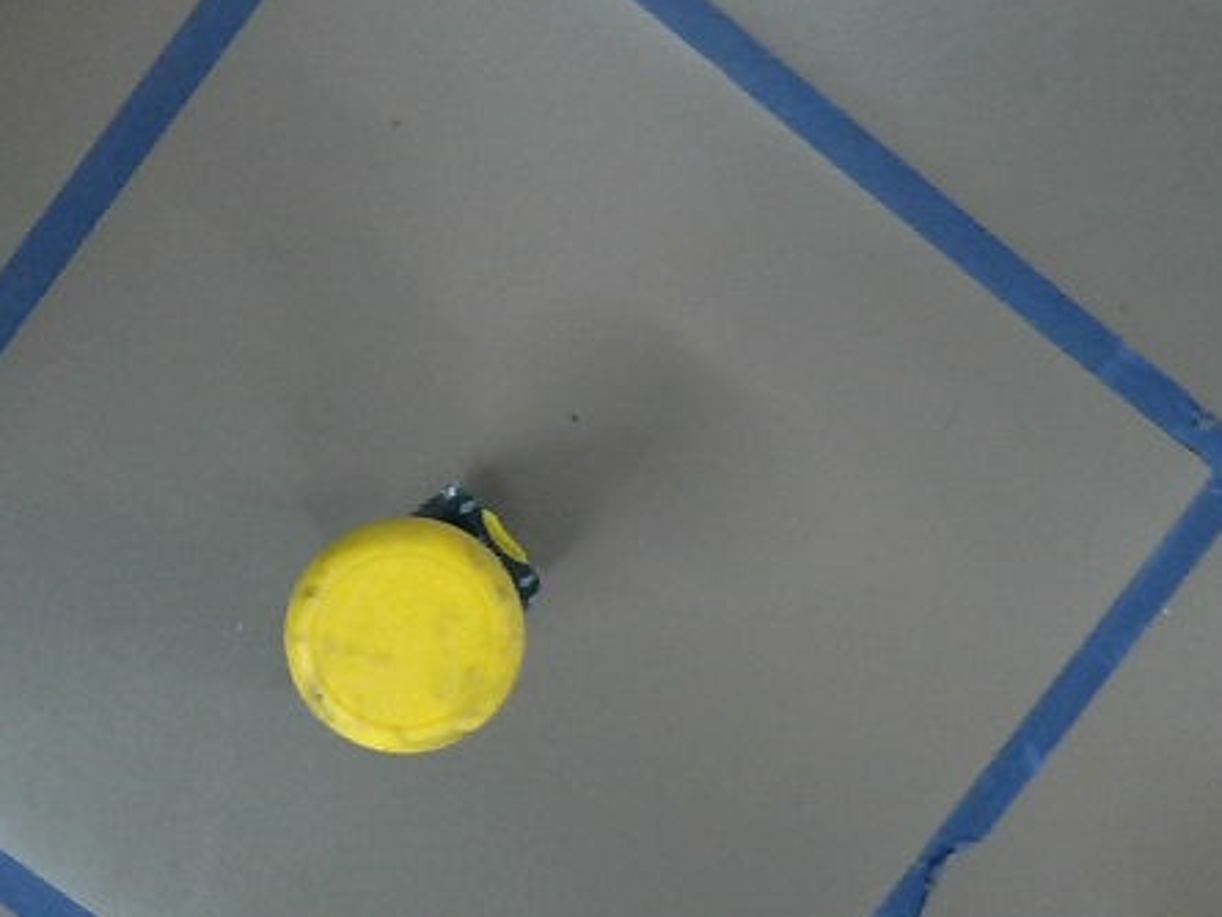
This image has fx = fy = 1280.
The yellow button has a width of 3.8 cm.
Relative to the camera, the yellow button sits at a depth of 20.7 cm.
